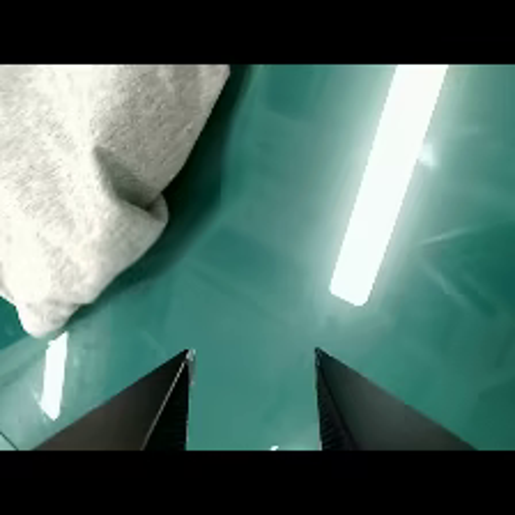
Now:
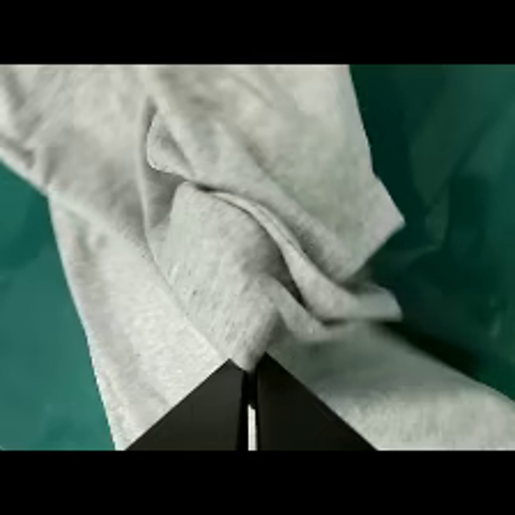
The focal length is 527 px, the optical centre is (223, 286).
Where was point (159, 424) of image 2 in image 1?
on the gripper
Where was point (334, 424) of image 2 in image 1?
on the gripper
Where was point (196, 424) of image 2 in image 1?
on the gripper
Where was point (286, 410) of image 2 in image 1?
on the gripper
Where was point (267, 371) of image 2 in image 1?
on the gripper
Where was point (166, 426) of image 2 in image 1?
on the gripper
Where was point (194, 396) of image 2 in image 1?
on the gripper
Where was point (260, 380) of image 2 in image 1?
on the gripper
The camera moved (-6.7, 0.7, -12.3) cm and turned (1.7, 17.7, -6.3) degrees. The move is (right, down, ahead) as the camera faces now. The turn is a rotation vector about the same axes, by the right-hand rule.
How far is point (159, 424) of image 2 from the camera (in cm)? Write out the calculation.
In image 1: it moves with the camera, so can't triangulate
Estimated depth ~ 11.5 cm
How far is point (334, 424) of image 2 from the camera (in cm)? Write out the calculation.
In image 1: it moves with the camera, so can't triangulate
Estimated depth ~ 11.3 cm
